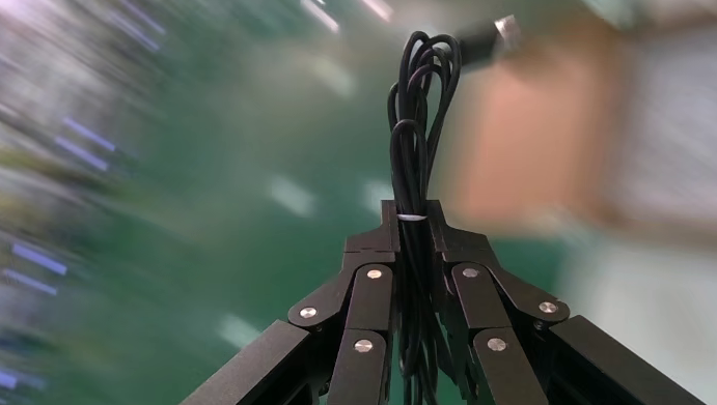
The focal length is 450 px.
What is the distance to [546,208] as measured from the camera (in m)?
0.47

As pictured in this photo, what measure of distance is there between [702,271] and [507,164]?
0.723 feet

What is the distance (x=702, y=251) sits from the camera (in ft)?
1.31

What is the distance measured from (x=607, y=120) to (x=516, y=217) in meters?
0.15

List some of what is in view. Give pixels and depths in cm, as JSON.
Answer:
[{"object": "plug", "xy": [501, 34], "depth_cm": 57.8}]

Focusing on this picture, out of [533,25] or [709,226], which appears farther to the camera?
[533,25]

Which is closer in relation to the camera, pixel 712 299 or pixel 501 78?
pixel 712 299

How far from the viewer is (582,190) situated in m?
0.48

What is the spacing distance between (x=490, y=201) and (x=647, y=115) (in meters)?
0.19

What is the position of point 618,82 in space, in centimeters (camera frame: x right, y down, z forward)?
(29.9, -13.8, 50.2)

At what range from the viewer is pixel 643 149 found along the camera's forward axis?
0.46m

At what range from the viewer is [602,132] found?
1.633 feet

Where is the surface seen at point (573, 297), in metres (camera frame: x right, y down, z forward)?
(0.231, 0.103, 0.471)

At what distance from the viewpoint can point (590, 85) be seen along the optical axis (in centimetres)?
49.3

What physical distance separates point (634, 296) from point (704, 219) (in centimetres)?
9.7

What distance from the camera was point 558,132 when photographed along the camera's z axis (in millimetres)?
488

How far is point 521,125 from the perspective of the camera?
1.742ft
